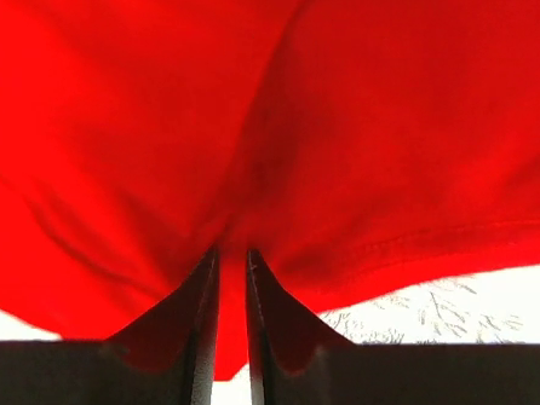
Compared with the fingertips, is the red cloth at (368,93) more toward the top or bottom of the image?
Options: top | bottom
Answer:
top
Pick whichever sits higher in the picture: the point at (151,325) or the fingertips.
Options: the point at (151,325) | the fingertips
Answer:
the fingertips
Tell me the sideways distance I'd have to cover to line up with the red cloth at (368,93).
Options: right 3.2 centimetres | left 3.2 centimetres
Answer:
right 3.2 centimetres
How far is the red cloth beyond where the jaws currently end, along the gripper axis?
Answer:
0.7 centimetres
